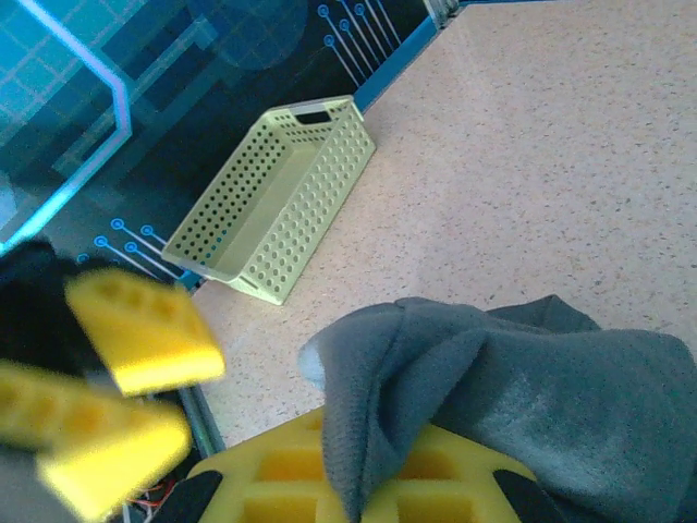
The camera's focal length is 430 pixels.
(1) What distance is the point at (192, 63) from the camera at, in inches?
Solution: 23.9 in from the camera.
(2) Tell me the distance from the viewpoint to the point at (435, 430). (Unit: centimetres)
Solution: 7.5 cm or so.
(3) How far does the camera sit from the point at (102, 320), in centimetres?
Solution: About 15.9 cm from the camera.
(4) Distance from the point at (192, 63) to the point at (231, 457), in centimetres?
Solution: It comes to 66.0 cm.
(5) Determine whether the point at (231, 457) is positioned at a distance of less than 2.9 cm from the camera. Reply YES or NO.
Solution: NO
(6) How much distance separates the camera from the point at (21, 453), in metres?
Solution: Approximately 0.115 m.
